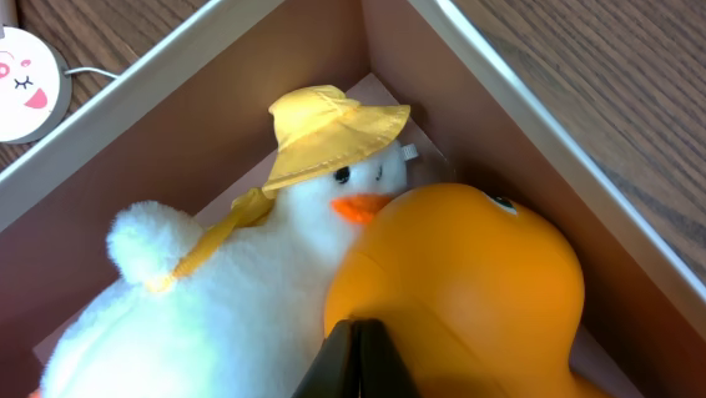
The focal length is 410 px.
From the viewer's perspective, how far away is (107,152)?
0.101m

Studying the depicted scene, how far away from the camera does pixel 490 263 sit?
0.100 meters

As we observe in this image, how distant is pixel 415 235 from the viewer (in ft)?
0.358

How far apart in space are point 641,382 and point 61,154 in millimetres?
190

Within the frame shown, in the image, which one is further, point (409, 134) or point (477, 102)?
point (409, 134)

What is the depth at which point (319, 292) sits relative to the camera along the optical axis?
0.409 ft

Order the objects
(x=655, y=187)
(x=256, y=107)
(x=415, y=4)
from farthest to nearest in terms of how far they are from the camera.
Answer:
(x=655, y=187), (x=256, y=107), (x=415, y=4)

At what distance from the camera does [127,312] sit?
110 mm

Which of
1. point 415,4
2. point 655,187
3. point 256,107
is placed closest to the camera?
point 415,4

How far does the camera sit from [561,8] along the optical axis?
164mm

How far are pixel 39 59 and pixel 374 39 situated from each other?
14.9 cm

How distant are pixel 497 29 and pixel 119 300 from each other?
16.7 cm

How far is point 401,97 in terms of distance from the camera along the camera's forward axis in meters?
0.152

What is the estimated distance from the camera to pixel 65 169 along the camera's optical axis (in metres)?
0.097

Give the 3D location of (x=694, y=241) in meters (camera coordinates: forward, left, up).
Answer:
(0.153, -0.131, -0.016)

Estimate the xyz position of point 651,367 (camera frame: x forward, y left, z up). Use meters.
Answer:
(0.121, -0.090, -0.051)

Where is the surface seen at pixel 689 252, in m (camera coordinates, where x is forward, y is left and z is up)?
(0.153, -0.129, -0.021)

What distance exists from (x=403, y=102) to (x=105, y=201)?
10.7cm

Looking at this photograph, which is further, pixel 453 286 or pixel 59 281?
pixel 59 281

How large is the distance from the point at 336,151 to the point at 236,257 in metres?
0.045

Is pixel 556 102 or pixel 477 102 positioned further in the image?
pixel 556 102

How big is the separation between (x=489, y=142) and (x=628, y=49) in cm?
10.3

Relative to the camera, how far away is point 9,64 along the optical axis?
17.2 cm
